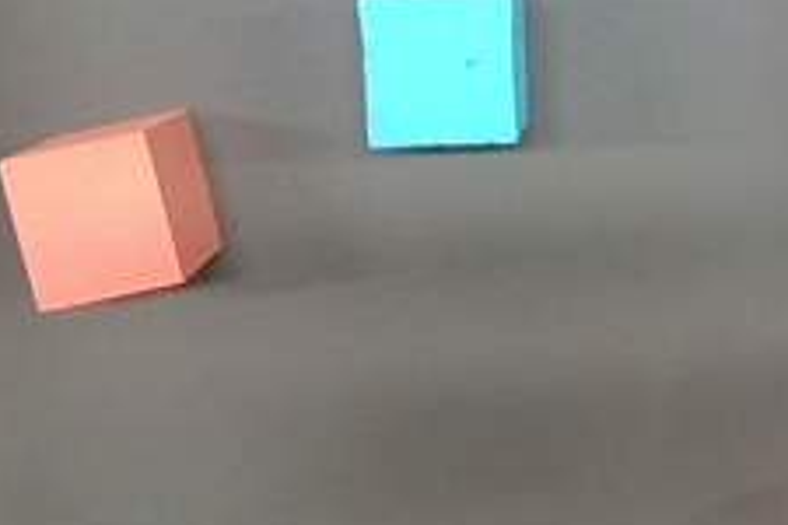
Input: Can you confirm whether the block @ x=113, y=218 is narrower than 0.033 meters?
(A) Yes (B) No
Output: (B) No
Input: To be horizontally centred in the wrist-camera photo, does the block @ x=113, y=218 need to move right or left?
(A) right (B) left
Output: (A) right
